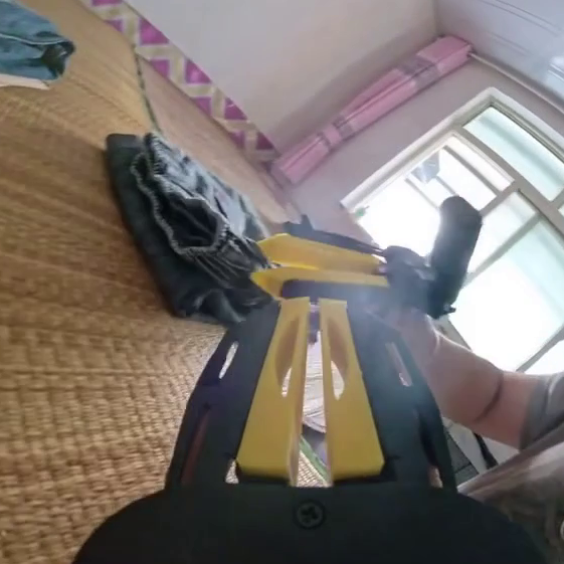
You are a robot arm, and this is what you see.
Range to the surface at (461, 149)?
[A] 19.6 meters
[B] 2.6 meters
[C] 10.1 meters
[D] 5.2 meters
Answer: [B] 2.6 meters
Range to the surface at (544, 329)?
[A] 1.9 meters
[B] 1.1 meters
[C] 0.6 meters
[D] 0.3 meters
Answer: [A] 1.9 meters
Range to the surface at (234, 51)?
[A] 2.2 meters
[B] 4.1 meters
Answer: [A] 2.2 meters
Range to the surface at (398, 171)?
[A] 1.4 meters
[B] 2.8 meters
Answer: [B] 2.8 meters
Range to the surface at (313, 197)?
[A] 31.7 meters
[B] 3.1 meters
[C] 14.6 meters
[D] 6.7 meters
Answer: [B] 3.1 meters
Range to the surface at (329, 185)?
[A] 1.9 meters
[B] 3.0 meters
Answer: [B] 3.0 meters
